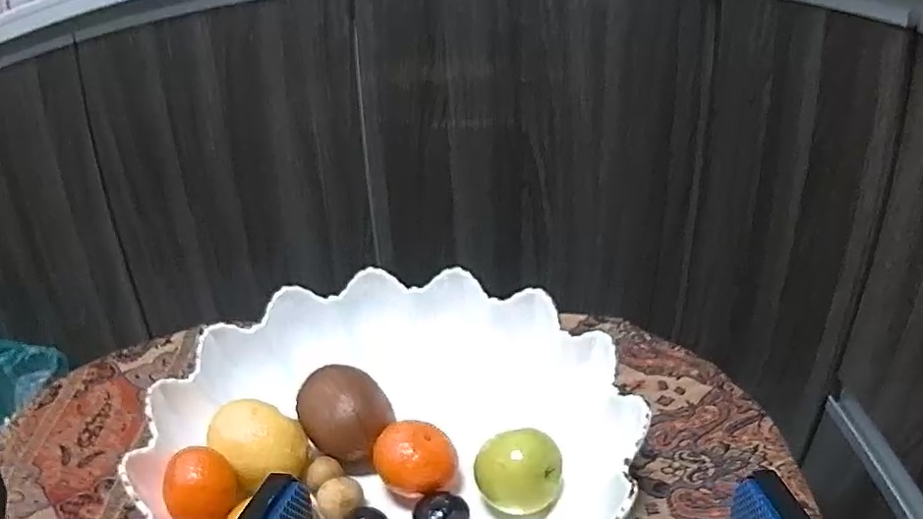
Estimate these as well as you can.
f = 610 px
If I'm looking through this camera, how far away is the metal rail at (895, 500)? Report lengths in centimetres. 40.4 centimetres
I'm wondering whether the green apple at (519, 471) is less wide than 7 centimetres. yes
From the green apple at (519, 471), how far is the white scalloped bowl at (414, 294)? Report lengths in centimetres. 17.0 centimetres
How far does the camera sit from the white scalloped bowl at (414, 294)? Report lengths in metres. 0.427 metres
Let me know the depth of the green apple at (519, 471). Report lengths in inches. 12.1 inches
